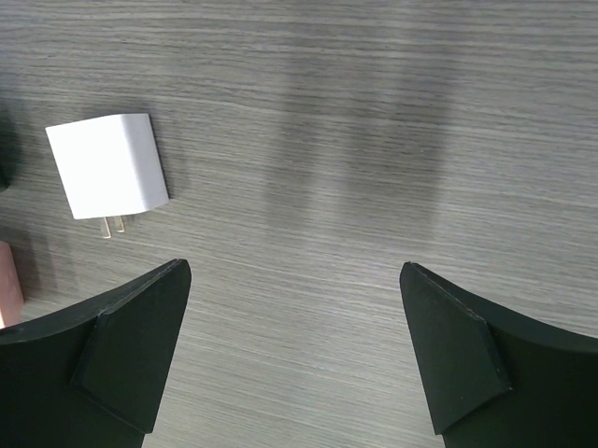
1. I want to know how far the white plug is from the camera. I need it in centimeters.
20.6 cm
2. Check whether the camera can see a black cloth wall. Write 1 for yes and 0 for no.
0
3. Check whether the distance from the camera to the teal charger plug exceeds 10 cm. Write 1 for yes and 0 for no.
not in the image
